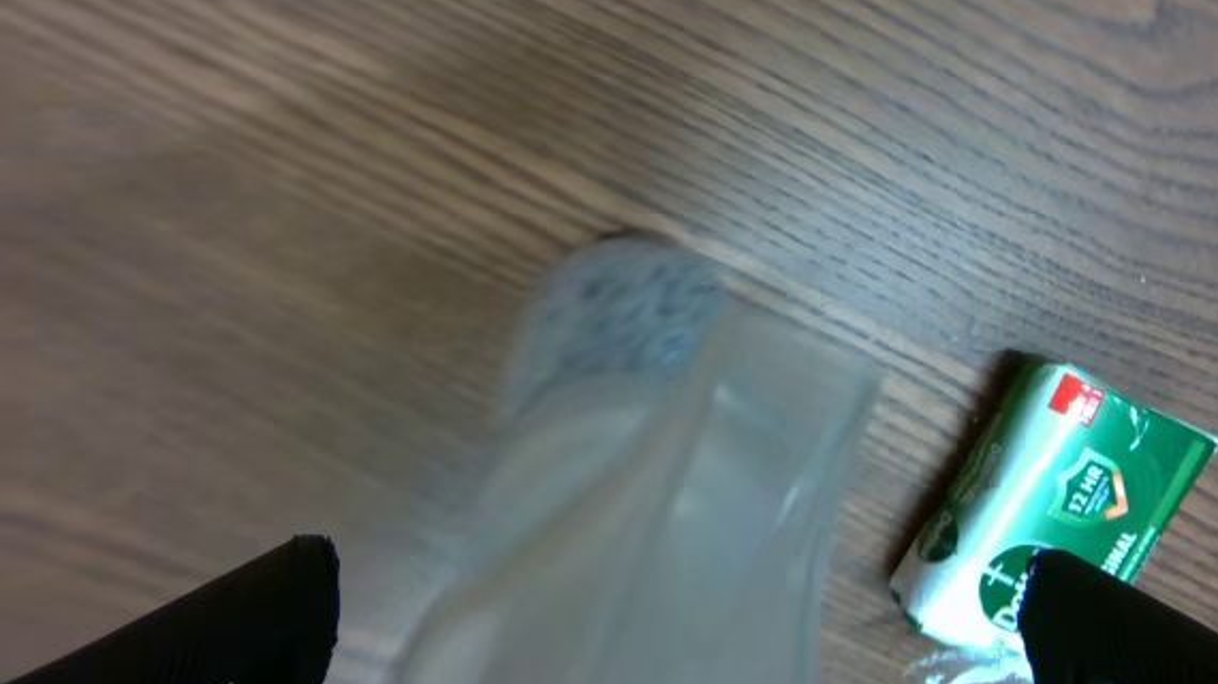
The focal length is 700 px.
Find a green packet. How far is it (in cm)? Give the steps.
Position in the image: (1084, 464)
Edge pixels: (972, 649), (1125, 399)
Size in pixels = sqrt((1125 - 972)^2 + (649 - 399)^2) = 293 px
True size: about 8.2 cm
Distance from the camera = focal length * true size / size in pixels = 700 * 8.2 / 293 = 19.6 cm
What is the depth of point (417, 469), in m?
0.218
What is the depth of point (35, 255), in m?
0.208
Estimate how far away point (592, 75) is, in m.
0.203
